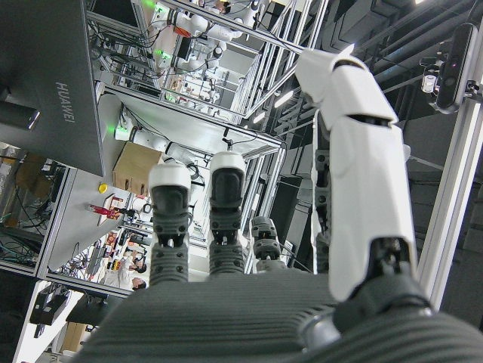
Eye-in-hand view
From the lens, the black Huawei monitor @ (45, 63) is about 558 mm away.
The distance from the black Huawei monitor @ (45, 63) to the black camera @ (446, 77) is 627 mm.
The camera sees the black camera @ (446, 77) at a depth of 532 mm.
